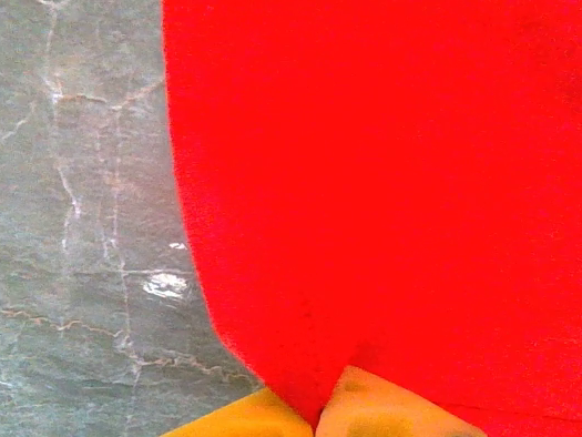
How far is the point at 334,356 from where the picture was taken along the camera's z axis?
0.086 metres

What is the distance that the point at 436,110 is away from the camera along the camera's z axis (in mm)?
78

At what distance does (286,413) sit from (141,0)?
7.5cm

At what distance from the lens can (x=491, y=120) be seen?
3.08 inches

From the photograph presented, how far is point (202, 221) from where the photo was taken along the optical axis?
8.4 cm

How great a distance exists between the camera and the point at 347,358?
0.087 m

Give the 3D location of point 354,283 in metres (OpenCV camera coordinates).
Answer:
(0.012, 0.013, 0.085)

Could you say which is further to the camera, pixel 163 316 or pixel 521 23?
pixel 163 316

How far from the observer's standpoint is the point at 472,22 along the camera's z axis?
7.4 cm

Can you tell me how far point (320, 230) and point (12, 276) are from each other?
6.6 centimetres

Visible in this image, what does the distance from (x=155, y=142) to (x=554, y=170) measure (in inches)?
2.98

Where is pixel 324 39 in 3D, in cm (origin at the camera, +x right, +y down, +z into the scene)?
(0.6, -3.1, 7.6)

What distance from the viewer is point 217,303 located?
0.088 metres

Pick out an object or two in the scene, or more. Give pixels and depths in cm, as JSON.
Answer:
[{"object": "red cloth", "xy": [427, 162], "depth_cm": 8.0}]

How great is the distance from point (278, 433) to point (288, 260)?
0.101 feet

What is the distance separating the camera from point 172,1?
77 mm
